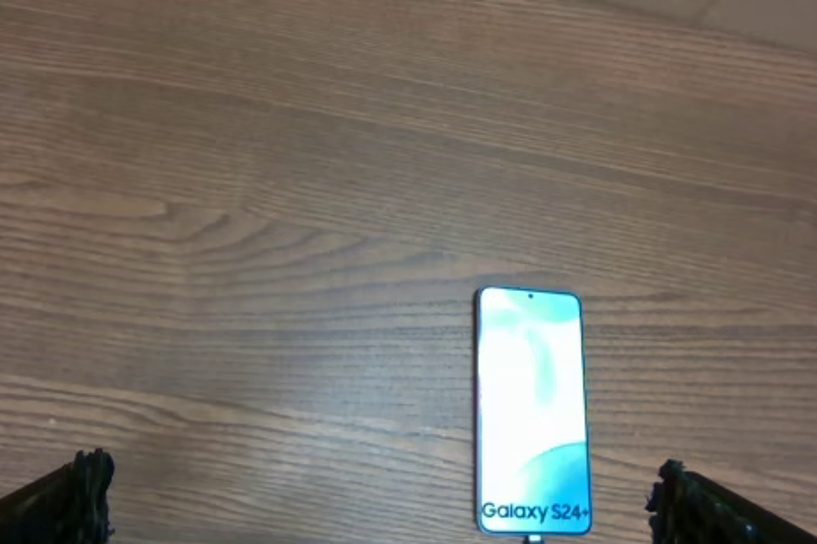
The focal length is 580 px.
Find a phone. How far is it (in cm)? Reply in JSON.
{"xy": [534, 456], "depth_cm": 36.5}
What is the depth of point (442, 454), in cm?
36.3
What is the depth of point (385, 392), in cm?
36.7
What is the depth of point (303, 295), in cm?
37.5
